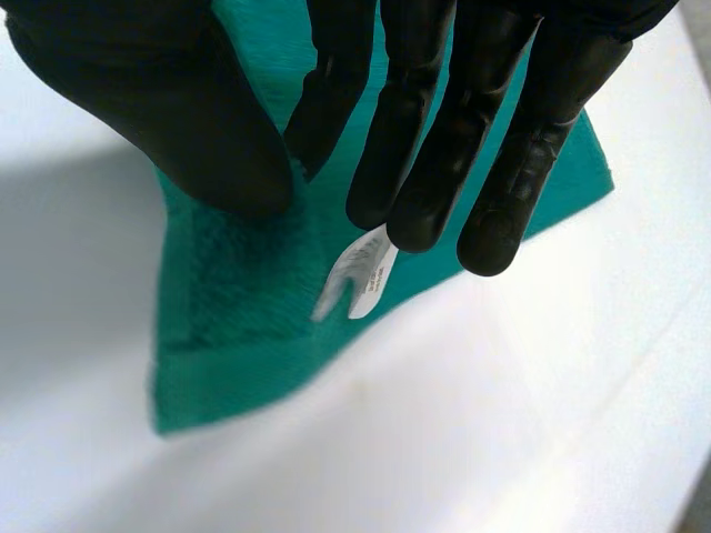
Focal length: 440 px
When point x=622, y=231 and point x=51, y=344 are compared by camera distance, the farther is point x=622, y=231.
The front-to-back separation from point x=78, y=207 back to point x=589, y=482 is 15.3 centimeters.
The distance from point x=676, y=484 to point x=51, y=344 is 49.8 centimeters.
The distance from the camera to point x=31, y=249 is 17.7 centimeters.
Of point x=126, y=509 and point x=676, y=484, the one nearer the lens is point x=126, y=509.
